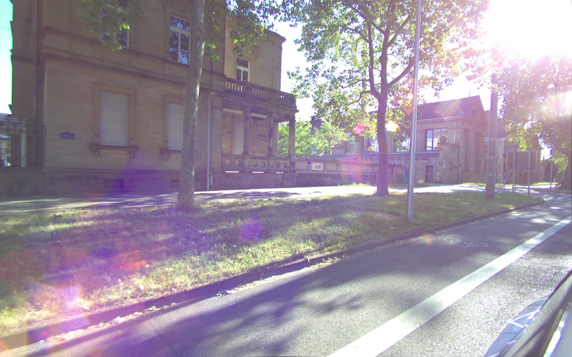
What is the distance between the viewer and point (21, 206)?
768cm

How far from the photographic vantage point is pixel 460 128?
36.1 meters

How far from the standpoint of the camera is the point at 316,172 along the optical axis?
19670 mm

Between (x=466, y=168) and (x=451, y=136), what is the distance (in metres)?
4.75

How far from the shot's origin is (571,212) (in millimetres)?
12035

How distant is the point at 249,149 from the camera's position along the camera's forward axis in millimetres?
18270

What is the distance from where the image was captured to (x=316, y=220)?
7421 mm

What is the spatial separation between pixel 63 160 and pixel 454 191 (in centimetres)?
2014

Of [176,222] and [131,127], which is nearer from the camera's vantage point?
[176,222]

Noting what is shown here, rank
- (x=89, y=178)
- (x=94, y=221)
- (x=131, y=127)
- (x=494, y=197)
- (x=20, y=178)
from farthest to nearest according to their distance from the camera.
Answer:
(x=494, y=197) > (x=131, y=127) > (x=89, y=178) > (x=20, y=178) > (x=94, y=221)

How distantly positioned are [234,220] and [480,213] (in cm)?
874

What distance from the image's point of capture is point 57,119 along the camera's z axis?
34.7 ft

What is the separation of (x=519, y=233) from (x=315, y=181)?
12734mm

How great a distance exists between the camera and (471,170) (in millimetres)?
38460

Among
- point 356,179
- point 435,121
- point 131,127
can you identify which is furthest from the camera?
point 435,121

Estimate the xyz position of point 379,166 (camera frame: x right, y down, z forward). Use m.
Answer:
(4.90, -0.40, 14.82)

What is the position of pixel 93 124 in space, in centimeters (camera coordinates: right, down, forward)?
(-720, -185, 1127)

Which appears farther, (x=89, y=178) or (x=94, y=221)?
(x=89, y=178)

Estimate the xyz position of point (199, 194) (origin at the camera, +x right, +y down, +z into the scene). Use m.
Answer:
(-3.29, 0.75, 11.82)

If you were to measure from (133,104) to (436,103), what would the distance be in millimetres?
40934

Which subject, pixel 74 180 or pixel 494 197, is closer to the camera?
pixel 74 180

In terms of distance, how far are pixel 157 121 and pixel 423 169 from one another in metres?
31.9

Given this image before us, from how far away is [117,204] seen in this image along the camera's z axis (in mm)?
8586
